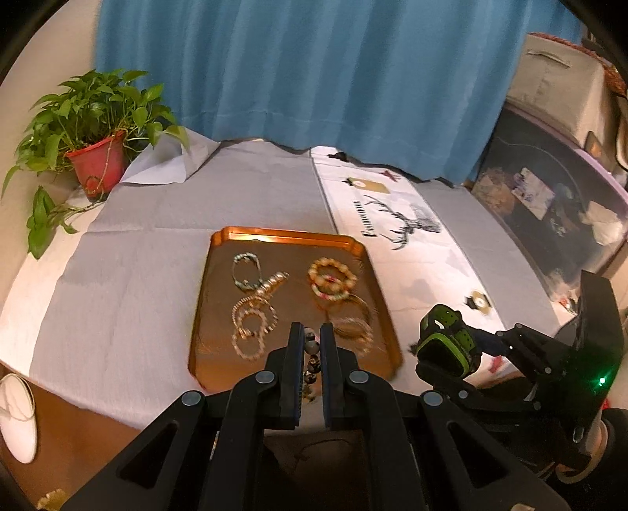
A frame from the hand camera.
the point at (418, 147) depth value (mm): 629
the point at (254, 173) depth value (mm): 537
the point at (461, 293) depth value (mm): 404
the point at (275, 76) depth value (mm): 497
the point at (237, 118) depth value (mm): 550
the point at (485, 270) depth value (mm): 475
